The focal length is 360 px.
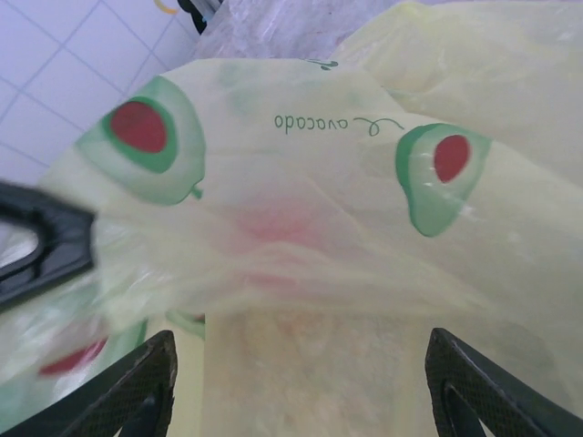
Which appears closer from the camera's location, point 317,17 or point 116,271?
point 116,271

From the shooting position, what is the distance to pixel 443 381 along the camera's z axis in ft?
0.274

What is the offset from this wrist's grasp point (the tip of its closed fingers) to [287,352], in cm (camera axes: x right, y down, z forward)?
(-0.7, 5.6, 14.6)

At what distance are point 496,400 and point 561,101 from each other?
0.235m

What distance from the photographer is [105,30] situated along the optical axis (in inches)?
20.65

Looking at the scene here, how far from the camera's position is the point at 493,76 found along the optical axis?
0.832 ft

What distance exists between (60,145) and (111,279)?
0.510 metres

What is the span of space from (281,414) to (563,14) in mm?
337

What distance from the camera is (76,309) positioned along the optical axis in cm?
10.0

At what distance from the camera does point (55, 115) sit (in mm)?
497

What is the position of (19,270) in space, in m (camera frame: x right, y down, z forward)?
(-0.071, 0.013, 0.091)

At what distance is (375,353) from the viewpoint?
21.2 centimetres

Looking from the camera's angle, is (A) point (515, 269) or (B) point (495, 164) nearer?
(A) point (515, 269)

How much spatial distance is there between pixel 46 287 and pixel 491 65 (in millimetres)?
296

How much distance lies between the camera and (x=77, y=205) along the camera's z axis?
0.097 meters

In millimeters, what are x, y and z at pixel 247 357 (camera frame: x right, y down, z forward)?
(-34, 99, 255)

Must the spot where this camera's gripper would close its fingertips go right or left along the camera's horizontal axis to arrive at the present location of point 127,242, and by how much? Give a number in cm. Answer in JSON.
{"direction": "left", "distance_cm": 5.2}

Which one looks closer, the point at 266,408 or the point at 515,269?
the point at 515,269

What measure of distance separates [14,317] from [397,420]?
0.182 metres

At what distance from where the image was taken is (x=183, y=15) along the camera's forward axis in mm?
612

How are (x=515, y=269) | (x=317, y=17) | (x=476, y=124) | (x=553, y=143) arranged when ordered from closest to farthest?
1. (x=515, y=269)
2. (x=553, y=143)
3. (x=476, y=124)
4. (x=317, y=17)

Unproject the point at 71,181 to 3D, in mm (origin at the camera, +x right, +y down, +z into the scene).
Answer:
(-62, -10, 98)

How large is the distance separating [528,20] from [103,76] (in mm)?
542

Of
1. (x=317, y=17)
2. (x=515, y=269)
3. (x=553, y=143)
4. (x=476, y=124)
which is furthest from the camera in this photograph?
(x=317, y=17)

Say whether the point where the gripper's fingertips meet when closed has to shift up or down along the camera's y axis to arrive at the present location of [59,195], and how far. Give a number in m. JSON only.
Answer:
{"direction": "up", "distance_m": 0.041}

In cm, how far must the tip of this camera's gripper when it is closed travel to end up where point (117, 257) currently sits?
5.9

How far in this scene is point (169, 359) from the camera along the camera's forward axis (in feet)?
0.296
